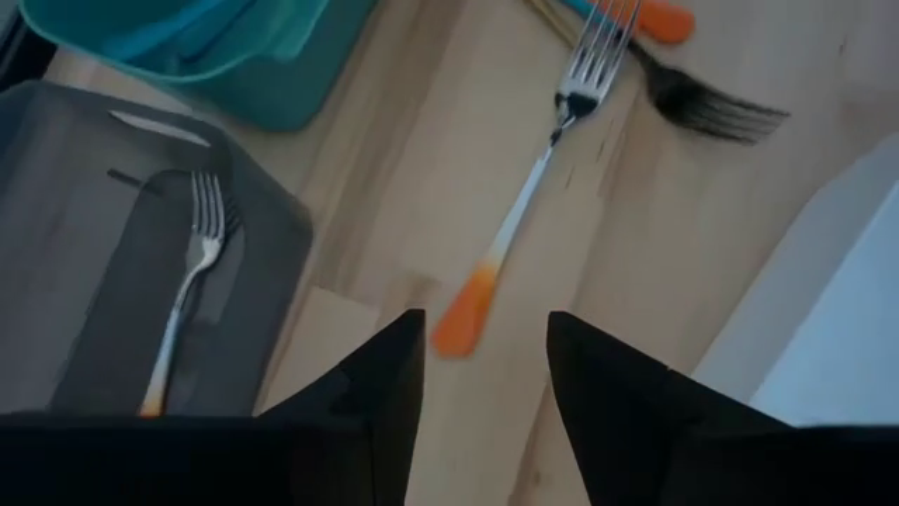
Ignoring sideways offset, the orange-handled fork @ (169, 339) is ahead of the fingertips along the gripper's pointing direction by 5 inches.
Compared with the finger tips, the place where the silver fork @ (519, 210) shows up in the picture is higher.
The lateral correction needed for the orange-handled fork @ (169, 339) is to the left.
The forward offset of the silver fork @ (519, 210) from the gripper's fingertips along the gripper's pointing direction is 5 inches.
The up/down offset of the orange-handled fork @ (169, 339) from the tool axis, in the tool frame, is 3 inches down.
